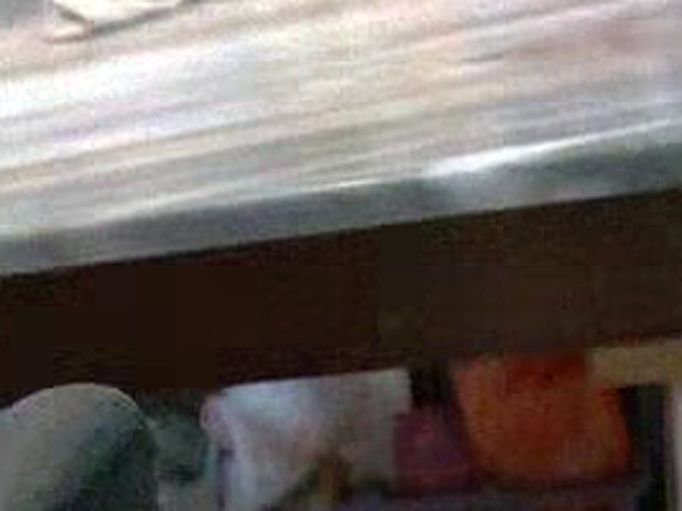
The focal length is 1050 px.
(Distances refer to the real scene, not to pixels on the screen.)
As the crow flies, the spot at <346, 486> to the spot at <540, 208> is 73.8 centimetres.
The distance between the lens and the spot at <346, 486> is 103.8 centimetres.
Looking through the camera, the spot at <588, 504> is about 94.4 centimetres away.
The spot at <578, 54> has a depth from the camera of 42.3 centimetres.
The distance separating the spot at <573, 371> and the spot at <149, 16> is roughly 49.8 centimetres.
